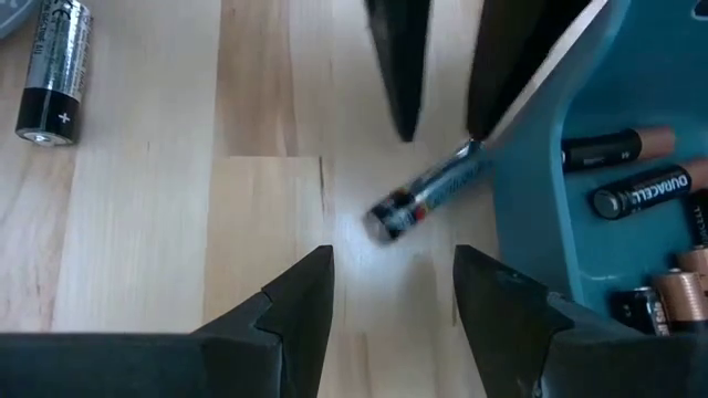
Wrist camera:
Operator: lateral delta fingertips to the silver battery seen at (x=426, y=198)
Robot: It's 1.3 cm to the right.
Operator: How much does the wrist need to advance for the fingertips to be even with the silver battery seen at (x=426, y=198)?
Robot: 2.1 cm more.
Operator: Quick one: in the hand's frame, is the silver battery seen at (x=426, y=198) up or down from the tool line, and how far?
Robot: 1.3 cm up relative to the gripper axis.
